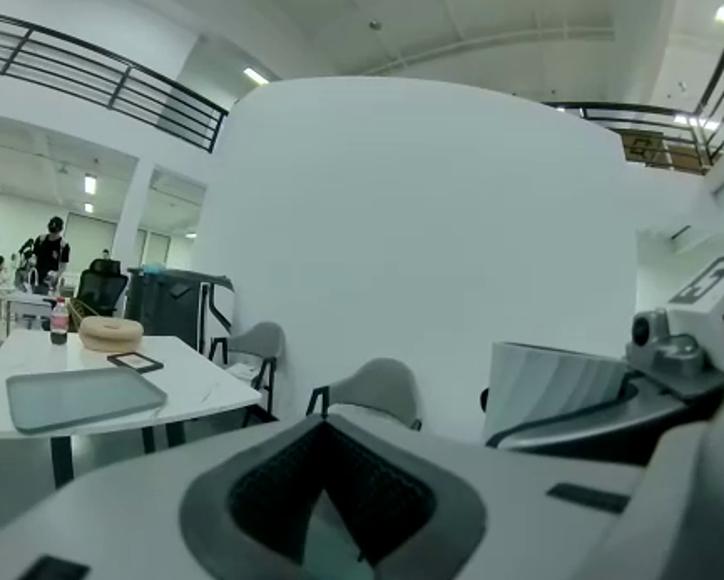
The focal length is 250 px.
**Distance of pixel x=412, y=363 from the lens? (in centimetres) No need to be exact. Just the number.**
129

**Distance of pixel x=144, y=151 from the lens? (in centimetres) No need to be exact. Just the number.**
212

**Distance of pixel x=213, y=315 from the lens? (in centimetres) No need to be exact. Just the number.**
169

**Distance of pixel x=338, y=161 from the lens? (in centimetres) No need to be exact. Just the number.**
173

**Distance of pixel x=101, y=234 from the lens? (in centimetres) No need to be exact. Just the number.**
437

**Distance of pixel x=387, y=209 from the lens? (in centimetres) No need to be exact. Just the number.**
148

